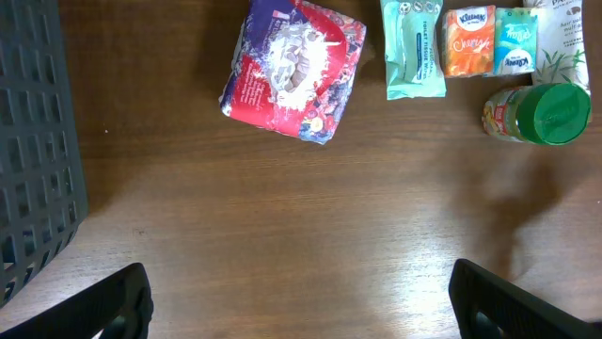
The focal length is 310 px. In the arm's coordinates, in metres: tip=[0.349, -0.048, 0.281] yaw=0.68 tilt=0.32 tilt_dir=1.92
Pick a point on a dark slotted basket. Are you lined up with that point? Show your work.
Dark slotted basket: pixel (42, 188)
Spot straight below the gripper: (276, 160)
Error right in the image ≈ -0.218 m
Error up in the image ≈ -0.015 m
Image right, in the arm's axes = (cos(yaw), sin(yaw)) = (cos(0.68), sin(0.68)) = (0.778, 0.629)
Image up, in the arm's axes = (-sin(yaw), cos(yaw)) = (-0.629, 0.778)
Move = error right * image right + error up * image up = -0.218 * (0.778, 0.629) + (-0.015) * (-0.629, 0.778) = (-0.160, -0.149) m
New position = tip + move = (0.349, -0.048) + (-0.160, -0.149) = (0.189, -0.197) m
Distance to move = sqrt((-0.160)^2 + (-0.149)^2) = 0.219 m
Lined up (within 0.02 m)? 0.219 >= 0.02, so no
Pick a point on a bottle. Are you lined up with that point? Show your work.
Bottle: pixel (536, 114)
Spot straight below the gripper: (276, 160)
Error right in the image ≈ 0.272 m
Error up in the image ≈ 0.059 m
Image right, in the arm's axes = (cos(yaw), sin(yaw)) = (cos(0.68), sin(0.68)) = (0.778, 0.629)
Image up, in the arm's axes = (-sin(yaw), cos(yaw)) = (-0.629, 0.778)
Move = error right * image right + error up * image up = 0.272 * (0.778, 0.629) + 0.059 * (-0.629, 0.778) = (0.175, 0.217) m
New position = tip + move = (0.349, -0.048) + (0.175, 0.217) = (0.524, 0.169) m
Distance to move = sqrt(0.175^2 + 0.217^2) = 0.279 m
Lined up (within 0.02 m)? 0.279 >= 0.02, so no
